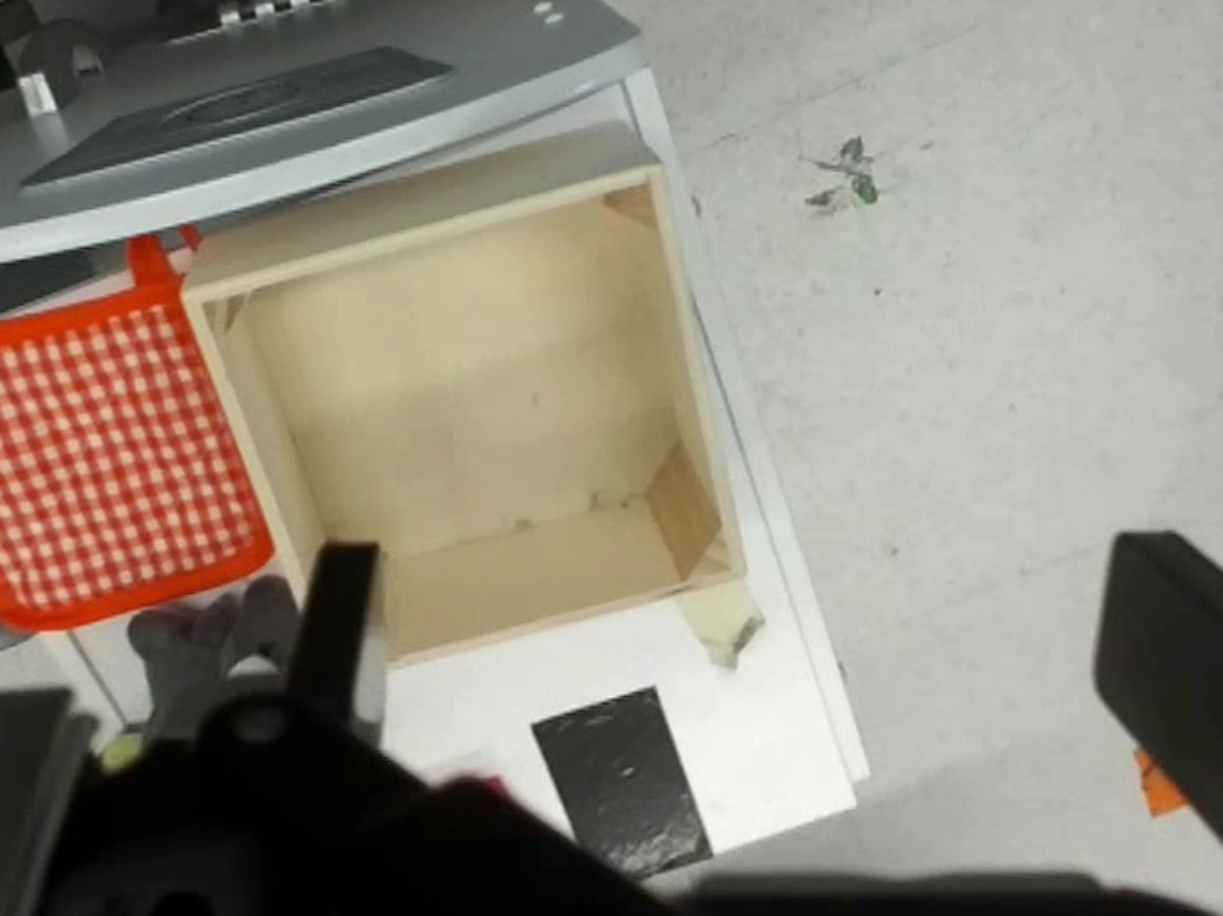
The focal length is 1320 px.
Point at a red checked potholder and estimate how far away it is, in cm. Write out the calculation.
Location: (56, 425)
Edges: (22, 318), (125, 611)
Size in the image = √((125 − 22)² + (611 − 318)²) = 311 px
True size ≈ 10.4 cm
Depth = focal length × true size / size in the image = 1320 × 10.4 / 311 = 44.1 cm
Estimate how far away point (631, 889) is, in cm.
8.7
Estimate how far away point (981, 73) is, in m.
1.216
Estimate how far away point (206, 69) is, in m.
0.523
